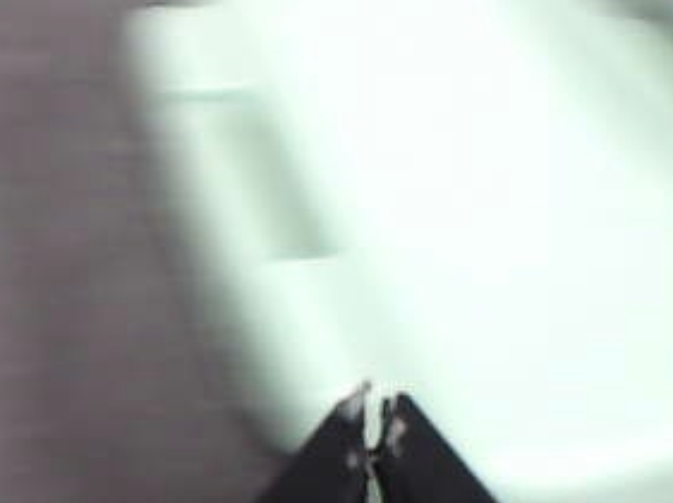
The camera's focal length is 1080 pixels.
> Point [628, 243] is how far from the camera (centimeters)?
Point [628, 243] sits about 30.1 centimeters away.
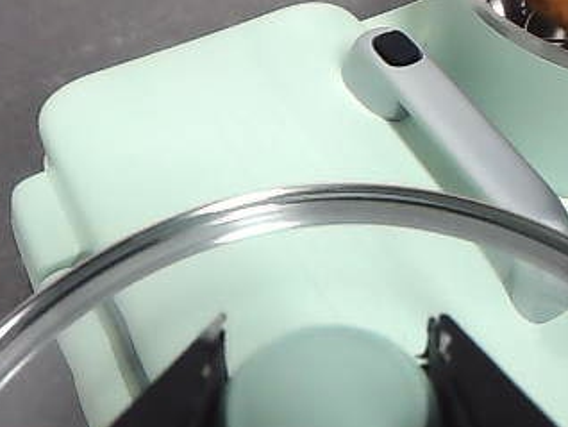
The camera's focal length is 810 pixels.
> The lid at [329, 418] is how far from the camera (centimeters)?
The lid at [329, 418] sits about 10.1 centimeters away.
